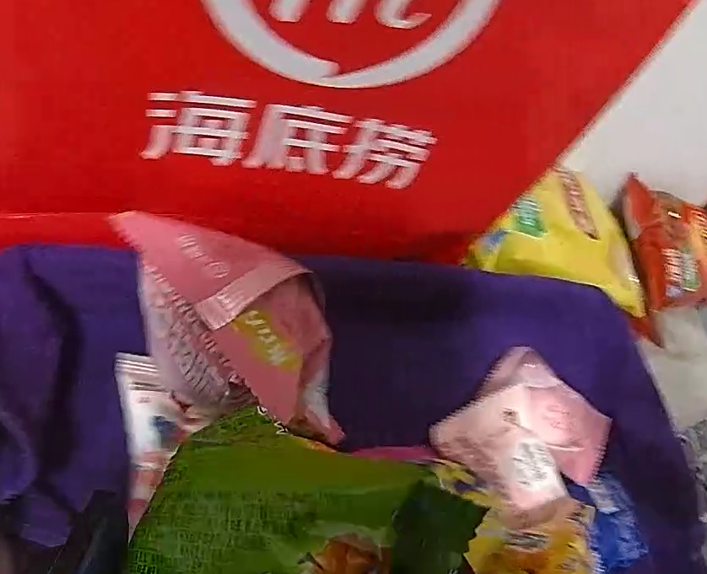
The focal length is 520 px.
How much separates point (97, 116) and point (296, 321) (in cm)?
8.5

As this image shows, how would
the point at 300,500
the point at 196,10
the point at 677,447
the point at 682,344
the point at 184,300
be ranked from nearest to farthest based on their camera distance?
1. the point at 300,500
2. the point at 196,10
3. the point at 184,300
4. the point at 677,447
5. the point at 682,344

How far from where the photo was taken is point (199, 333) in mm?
140

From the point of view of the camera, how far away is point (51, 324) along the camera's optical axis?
15.8 centimetres

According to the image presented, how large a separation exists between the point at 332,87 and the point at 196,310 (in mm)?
79

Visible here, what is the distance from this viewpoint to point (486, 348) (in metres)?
0.26

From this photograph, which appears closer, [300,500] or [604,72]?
[300,500]

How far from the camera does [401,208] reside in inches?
8.01

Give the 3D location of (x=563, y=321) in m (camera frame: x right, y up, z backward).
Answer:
(0.121, -0.016, -0.281)

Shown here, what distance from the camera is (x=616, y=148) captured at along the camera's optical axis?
0.40m

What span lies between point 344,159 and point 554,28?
8.7 centimetres

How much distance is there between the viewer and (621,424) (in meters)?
0.27

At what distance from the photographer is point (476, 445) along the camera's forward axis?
20.7 centimetres

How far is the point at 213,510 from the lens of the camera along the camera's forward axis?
8.1 cm

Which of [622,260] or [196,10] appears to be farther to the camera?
[622,260]

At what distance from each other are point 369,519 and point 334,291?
0.14 meters

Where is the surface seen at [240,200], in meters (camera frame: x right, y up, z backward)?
(-0.039, 0.031, -0.179)

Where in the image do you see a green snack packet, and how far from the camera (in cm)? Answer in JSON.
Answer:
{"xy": [283, 544], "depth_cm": 7.6}

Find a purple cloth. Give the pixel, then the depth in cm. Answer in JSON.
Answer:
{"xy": [511, 324], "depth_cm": 26.7}
